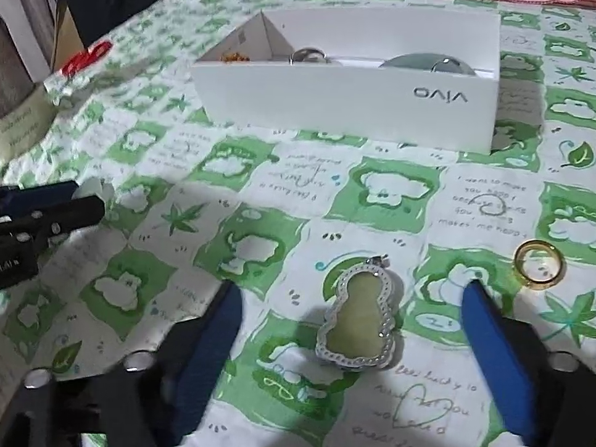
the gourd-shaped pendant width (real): 24 mm.
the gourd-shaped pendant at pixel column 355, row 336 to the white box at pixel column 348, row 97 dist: 122 mm.
